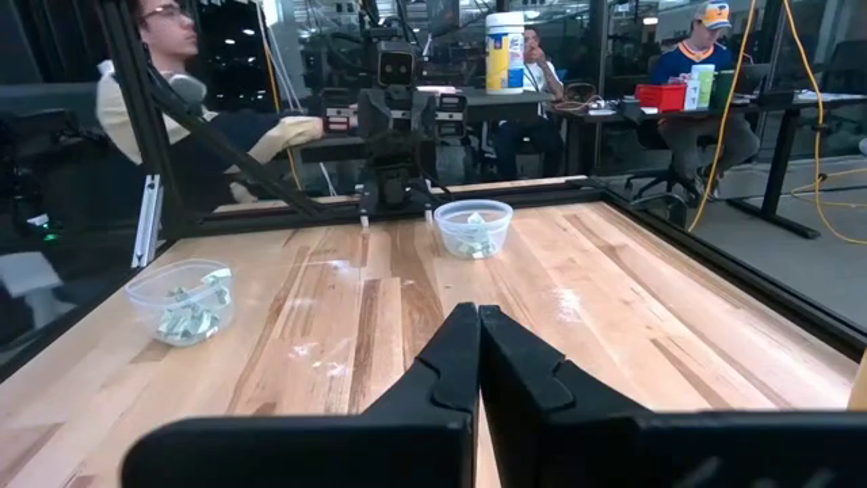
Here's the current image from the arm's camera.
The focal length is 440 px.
width (the small round bin at pixel (x=474, y=239)) = 8.7 cm
the small round bin at pixel (x=474, y=239) distance from lens = 56.1 cm
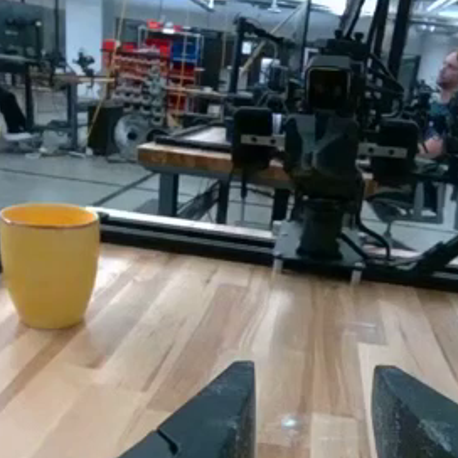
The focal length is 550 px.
width (the orange mug at pixel (x=49, y=233)) = 8.0 cm
the orange mug at pixel (x=49, y=233) distance from lens = 46.8 cm
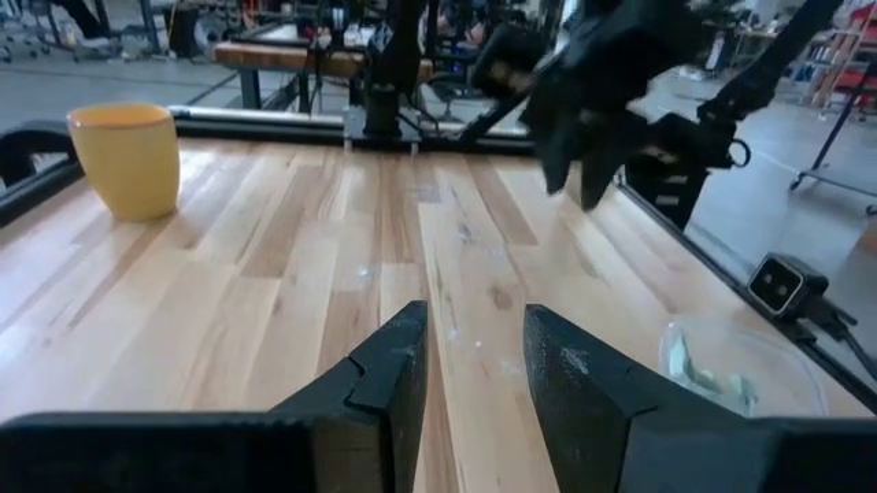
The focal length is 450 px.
the orange mug at pixel (x=124, y=132) distance from lens = 40.9 cm
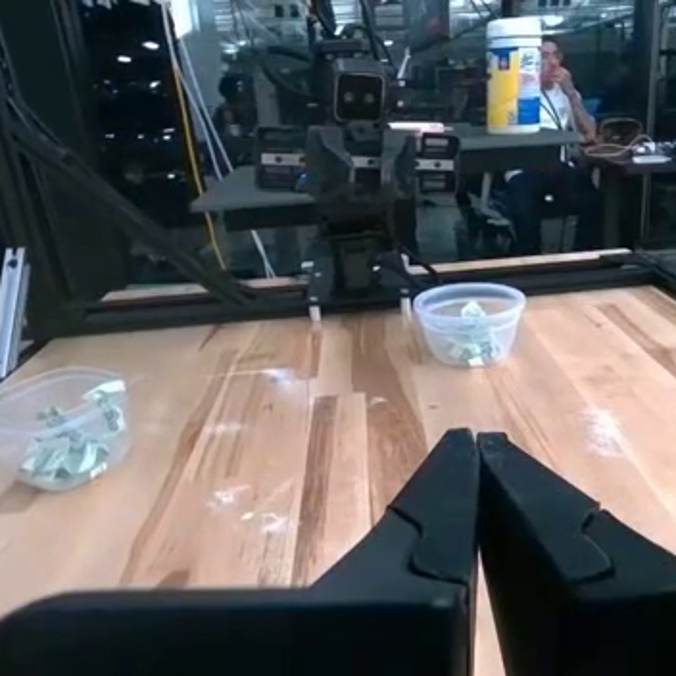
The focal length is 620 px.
the small round bin at pixel (x=471, y=342) distance from lens = 56.3 cm
